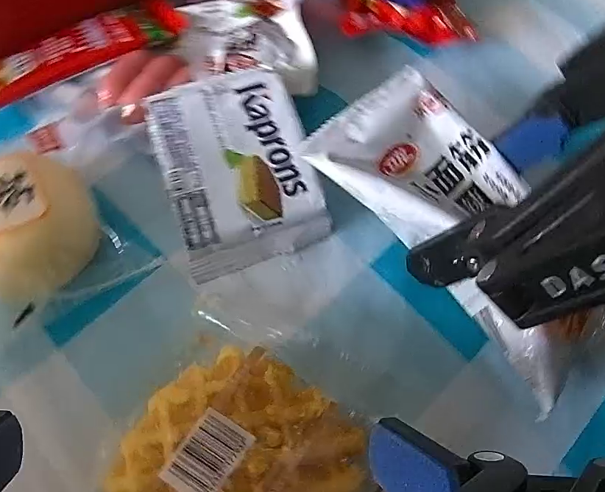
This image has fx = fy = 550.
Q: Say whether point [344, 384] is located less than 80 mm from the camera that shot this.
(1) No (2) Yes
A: (1)
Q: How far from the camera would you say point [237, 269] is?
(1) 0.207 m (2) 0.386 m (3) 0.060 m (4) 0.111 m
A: (1)
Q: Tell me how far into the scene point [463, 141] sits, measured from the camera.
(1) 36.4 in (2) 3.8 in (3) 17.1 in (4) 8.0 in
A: (4)
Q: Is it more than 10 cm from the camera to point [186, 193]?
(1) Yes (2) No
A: (1)
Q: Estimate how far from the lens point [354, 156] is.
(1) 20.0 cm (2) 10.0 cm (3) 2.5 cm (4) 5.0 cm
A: (1)
